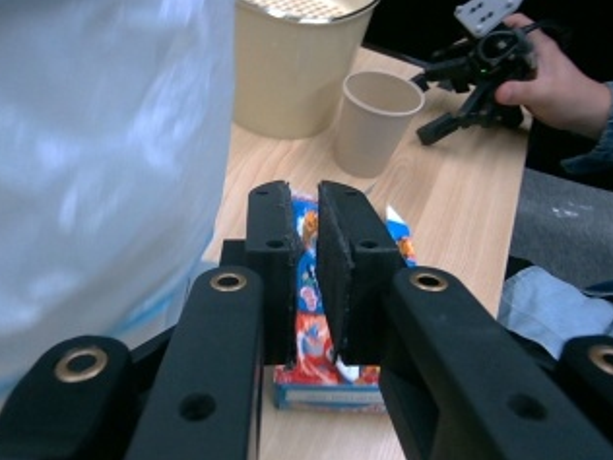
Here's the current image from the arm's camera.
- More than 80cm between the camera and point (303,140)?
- No.
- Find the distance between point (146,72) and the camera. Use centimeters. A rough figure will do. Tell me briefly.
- Depth: 10cm.
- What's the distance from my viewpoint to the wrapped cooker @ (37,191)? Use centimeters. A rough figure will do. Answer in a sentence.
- The camera is 8cm from the wrapped cooker @ (37,191).
